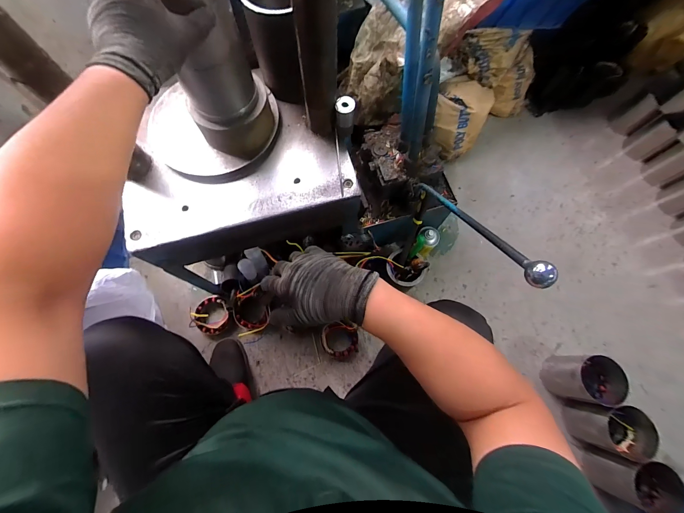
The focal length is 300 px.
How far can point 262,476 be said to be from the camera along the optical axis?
299 mm

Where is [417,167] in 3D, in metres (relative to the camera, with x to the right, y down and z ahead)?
(0.176, -0.206, 0.688)

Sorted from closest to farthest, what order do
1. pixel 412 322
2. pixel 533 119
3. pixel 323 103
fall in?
pixel 412 322, pixel 323 103, pixel 533 119

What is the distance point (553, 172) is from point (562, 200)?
12.7 centimetres

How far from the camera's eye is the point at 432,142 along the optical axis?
105.9cm

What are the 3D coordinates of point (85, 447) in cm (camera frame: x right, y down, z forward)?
(-18.1, 13.5, 20.9)

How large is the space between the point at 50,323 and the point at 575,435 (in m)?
1.159

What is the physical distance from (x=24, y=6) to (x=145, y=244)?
754 mm

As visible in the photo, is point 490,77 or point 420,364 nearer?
point 420,364

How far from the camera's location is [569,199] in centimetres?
109.7

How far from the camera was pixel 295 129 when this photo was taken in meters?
0.635

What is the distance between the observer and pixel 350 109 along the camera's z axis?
1.868 ft

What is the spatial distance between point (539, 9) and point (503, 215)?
0.647 metres

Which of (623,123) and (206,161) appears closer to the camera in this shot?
(206,161)

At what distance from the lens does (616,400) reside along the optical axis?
773 mm

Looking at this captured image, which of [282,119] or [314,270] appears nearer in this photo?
[314,270]

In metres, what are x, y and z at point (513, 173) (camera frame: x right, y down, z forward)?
(0.674, -0.328, 1.166)

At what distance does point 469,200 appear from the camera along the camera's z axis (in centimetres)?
108.5

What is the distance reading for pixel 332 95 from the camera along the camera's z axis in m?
0.556

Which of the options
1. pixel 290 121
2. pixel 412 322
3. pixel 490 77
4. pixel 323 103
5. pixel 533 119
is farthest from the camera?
pixel 533 119

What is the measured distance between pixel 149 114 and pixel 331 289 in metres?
0.575

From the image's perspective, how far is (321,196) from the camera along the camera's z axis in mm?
590

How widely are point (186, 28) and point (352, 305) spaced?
38.0 cm
